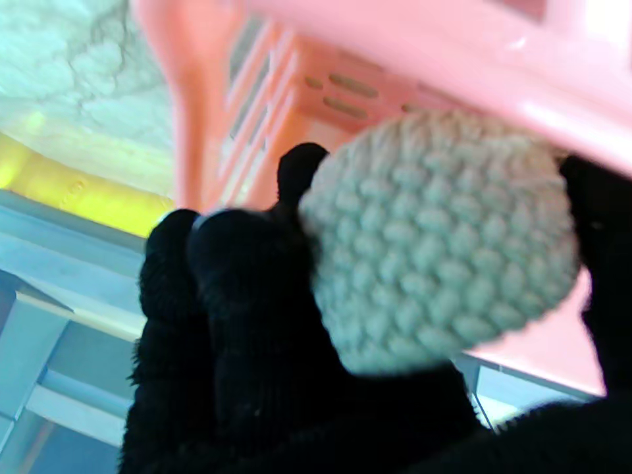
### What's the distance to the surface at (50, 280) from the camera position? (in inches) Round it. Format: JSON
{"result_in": 17}

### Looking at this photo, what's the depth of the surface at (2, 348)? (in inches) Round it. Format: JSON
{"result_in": 16}

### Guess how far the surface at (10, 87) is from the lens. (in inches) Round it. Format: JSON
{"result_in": 11}

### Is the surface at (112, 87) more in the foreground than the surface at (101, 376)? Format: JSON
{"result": true}

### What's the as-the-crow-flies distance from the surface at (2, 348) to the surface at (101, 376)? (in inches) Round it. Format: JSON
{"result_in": 5}

